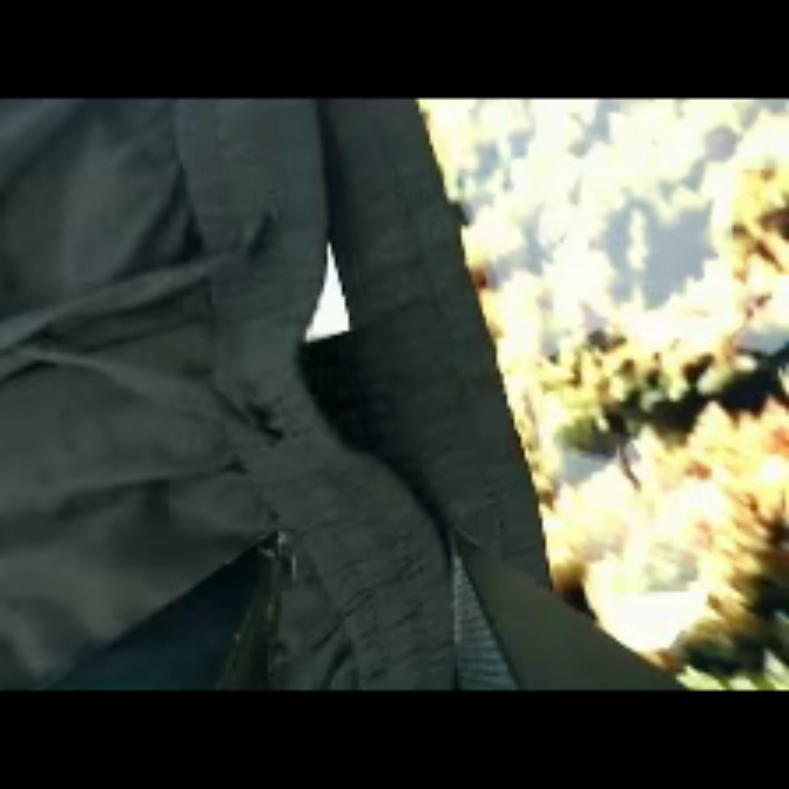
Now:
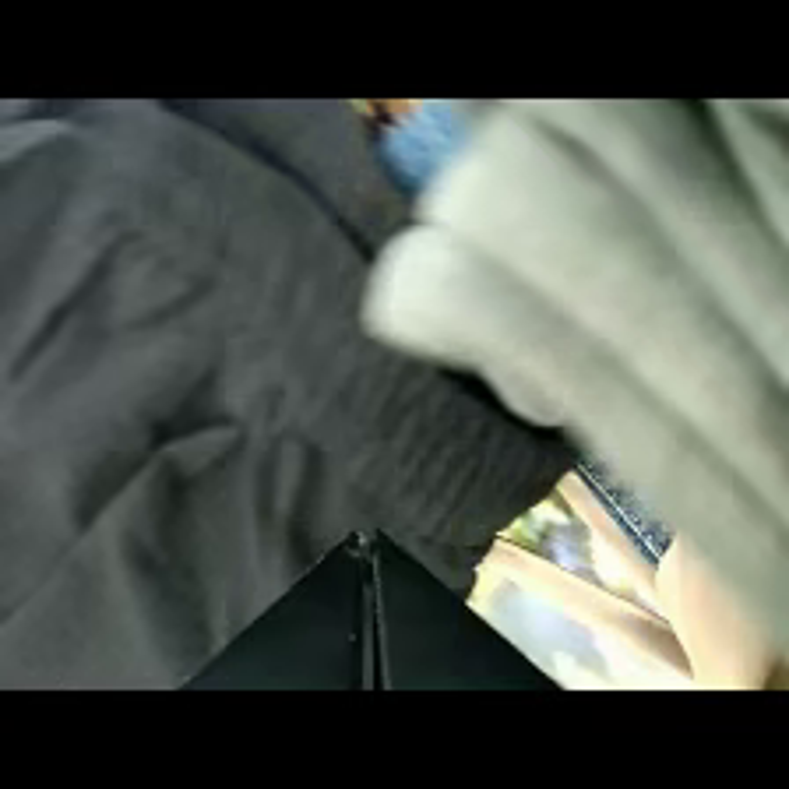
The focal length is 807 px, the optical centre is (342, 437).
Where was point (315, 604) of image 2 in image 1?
on the gripper
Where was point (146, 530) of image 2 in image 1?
out of view
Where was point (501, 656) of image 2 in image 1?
on the gripper
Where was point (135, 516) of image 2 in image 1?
out of view
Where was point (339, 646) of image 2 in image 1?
on the gripper
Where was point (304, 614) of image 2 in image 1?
on the gripper
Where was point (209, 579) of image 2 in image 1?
out of view
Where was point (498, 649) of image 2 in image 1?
on the gripper
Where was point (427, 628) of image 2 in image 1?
on the gripper
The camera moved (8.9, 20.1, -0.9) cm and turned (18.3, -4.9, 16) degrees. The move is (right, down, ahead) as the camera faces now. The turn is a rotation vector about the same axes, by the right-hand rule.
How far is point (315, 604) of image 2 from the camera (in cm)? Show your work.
In image 1: it moves with the camera, so can't triangulate
Depth ≈ 12.8 cm
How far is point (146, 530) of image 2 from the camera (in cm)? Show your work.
In image 1: out of view, so can't triangulate
Depth ≈ 25.0 cm
